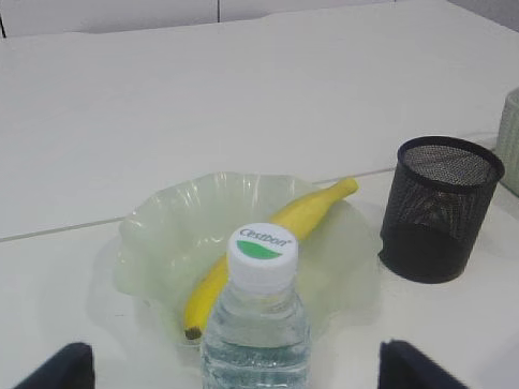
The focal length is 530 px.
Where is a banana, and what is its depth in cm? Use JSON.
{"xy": [306, 211], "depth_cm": 45.7}
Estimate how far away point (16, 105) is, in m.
0.738
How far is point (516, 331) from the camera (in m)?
0.427
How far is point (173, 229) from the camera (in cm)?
47.5
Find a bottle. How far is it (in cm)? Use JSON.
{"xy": [255, 338], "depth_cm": 25.2}
